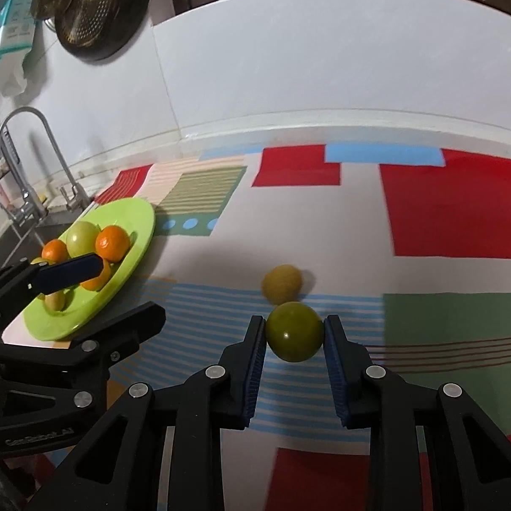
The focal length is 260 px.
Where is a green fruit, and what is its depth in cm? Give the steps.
Position in the image: (294, 328)
Endpoints: (272, 310), (315, 353)
Size in the image = √((315 − 272)² + (353 − 310)²) = 61 px
Physical size ≈ 2.7 cm
Depth = focal length × physical size / size in the image = 260 × 2.7 / 61 = 11.5 cm
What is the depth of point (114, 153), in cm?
39.6
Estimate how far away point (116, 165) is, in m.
0.402
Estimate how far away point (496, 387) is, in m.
0.111
